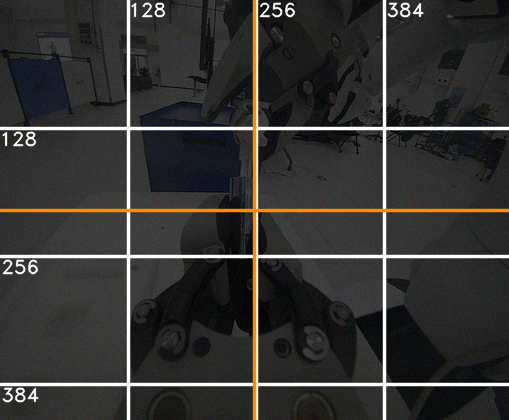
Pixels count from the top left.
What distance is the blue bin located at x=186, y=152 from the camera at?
By my estimate, the blue bin located at x=186, y=152 is 64.0 cm from the camera.

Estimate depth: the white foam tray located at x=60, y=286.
The range from the camera to the white foam tray located at x=60, y=286 is 28.7 cm.

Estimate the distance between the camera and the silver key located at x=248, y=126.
The silver key located at x=248, y=126 lies at roughly 11.1 cm from the camera.

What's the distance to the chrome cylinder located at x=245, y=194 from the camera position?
The estimated depth of the chrome cylinder located at x=245, y=194 from the camera is 11.4 cm.

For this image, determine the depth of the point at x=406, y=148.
In camera coordinates, the point at x=406, y=148 has a depth of 519.0 cm.

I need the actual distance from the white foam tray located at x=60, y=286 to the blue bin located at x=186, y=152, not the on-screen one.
Taking depth into account, the white foam tray located at x=60, y=286 and the blue bin located at x=186, y=152 are 49.0 cm apart.

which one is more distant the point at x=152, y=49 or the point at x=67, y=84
Ranking the point at x=152, y=49 and the point at x=67, y=84 by depth, the farther comes out as the point at x=152, y=49.

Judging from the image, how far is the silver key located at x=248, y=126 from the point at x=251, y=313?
The direct distance between the silver key located at x=248, y=126 and the point at x=251, y=313 works out to 10.7 cm.

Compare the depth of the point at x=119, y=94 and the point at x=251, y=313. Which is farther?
Between the point at x=119, y=94 and the point at x=251, y=313, the greater distance from the camera belongs to the point at x=119, y=94.

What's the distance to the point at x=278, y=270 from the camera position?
The distance between the lens and the point at x=278, y=270 is 8.2 cm.

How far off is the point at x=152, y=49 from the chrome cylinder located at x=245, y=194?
The distance from the chrome cylinder located at x=245, y=194 to the point at x=152, y=49 is 799.7 cm.

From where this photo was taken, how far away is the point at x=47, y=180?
The depth of the point at x=47, y=180 is 169.0 cm.

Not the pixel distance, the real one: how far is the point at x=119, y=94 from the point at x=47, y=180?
In the real scene, the point at x=119, y=94 and the point at x=47, y=180 are separated by 480.5 cm, point to point.

